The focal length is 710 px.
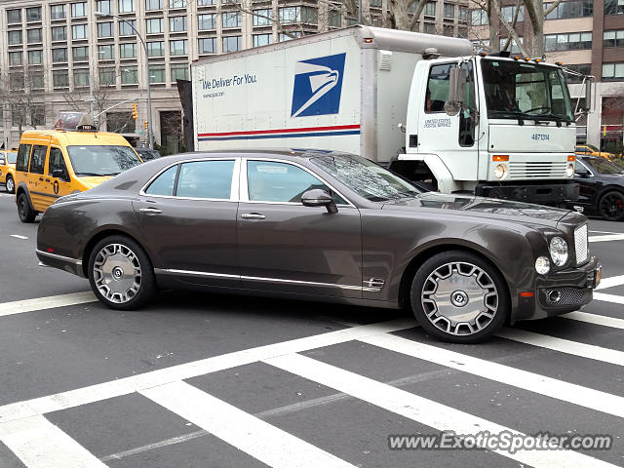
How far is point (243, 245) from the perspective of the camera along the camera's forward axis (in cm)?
639

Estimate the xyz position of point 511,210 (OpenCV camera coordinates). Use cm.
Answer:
(166, -20, 591)

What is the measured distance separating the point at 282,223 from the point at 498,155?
485cm

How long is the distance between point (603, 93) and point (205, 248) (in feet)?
218

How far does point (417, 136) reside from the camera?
35.1ft

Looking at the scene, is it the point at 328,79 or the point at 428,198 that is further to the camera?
the point at 328,79

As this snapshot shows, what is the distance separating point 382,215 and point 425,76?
5288 mm

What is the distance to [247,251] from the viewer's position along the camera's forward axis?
6.38 metres

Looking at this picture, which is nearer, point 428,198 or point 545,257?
point 545,257

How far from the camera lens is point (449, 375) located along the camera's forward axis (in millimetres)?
4891

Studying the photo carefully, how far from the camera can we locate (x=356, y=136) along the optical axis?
10992 mm

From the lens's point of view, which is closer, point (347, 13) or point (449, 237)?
point (449, 237)

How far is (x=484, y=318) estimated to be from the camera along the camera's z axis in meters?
5.59

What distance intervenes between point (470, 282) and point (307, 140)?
22.3 ft

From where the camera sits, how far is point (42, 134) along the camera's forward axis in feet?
50.6

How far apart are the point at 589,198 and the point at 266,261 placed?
1213cm

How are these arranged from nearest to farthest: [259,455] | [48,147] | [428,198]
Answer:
[259,455] → [428,198] → [48,147]

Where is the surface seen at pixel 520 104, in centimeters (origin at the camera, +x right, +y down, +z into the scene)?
(301, -187, 1023)

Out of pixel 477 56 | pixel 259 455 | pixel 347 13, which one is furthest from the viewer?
pixel 347 13

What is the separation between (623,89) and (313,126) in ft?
195

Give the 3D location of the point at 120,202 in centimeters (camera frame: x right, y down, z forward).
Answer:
(-189, -31, 698)

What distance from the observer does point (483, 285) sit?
5578 mm

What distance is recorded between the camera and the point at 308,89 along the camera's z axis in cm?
1185
